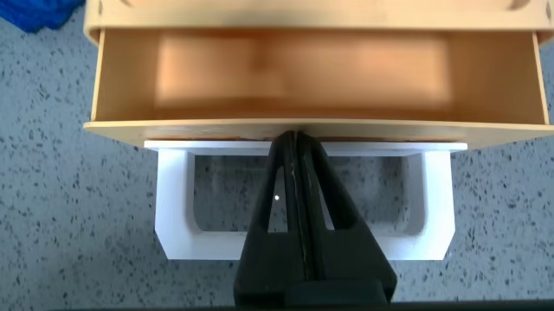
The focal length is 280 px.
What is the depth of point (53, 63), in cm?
18.8
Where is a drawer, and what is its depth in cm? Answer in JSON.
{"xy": [235, 82], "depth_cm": 15.1}
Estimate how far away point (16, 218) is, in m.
0.173
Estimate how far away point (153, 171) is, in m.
0.178
